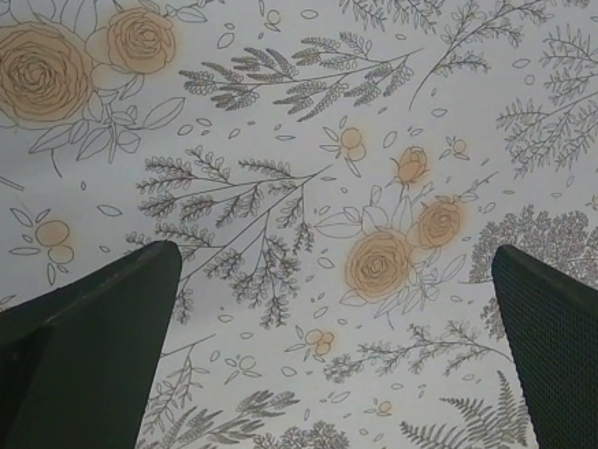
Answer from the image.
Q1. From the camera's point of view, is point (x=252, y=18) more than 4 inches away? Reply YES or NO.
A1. YES

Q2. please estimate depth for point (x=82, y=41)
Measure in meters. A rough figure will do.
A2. 0.21 meters.

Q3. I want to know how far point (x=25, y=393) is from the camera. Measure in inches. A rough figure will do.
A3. Roughly 3 inches from the viewpoint.

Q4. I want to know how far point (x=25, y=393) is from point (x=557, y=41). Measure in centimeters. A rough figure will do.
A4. Looks like 30 centimeters.

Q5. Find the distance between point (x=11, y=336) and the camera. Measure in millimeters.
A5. I'd estimate 85 millimeters.

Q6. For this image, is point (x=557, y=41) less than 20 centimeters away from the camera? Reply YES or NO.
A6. NO

